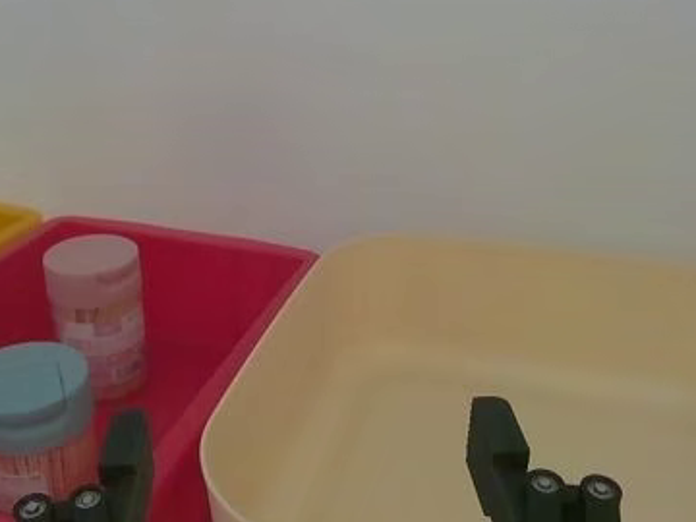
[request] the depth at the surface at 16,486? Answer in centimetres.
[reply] 27.7 cm
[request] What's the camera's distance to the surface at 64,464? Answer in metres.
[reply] 0.284 m
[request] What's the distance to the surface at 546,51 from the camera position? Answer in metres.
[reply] 0.416 m
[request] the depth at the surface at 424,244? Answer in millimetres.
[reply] 435 mm
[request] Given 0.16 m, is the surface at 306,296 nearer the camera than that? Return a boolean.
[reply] false
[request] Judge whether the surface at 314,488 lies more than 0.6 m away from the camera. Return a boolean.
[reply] false
